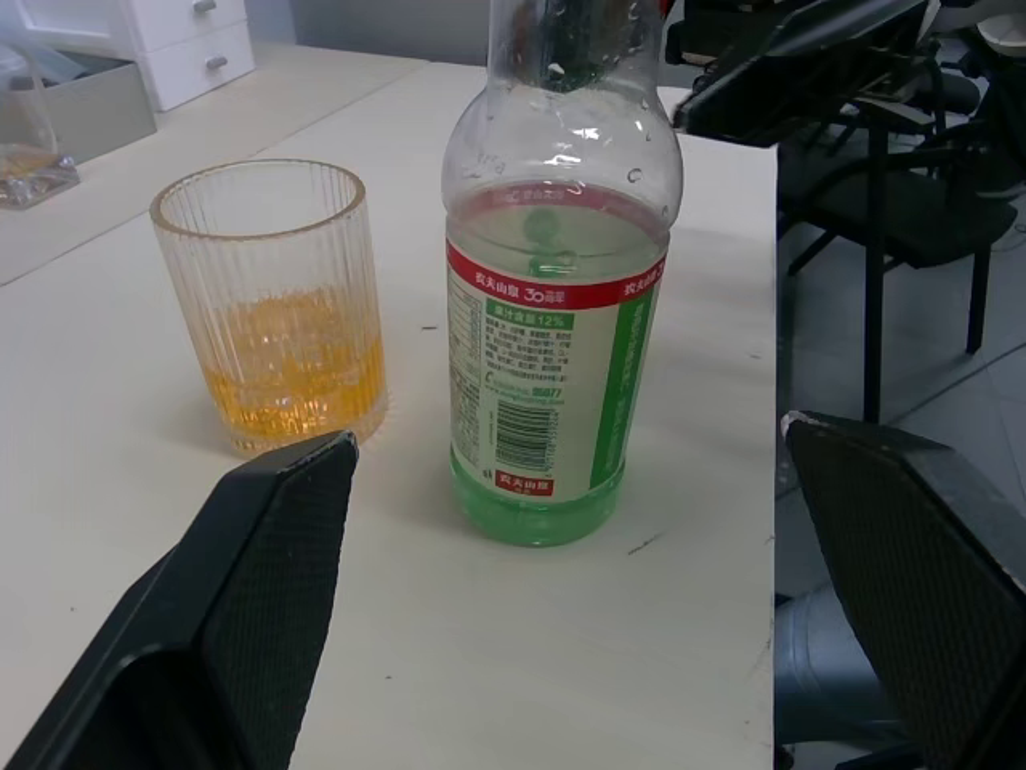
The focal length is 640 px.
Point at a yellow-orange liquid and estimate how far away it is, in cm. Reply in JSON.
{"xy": [297, 376], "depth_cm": 22.7}
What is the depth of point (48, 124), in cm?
42.0
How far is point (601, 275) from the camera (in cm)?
15.9
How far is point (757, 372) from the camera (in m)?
0.293
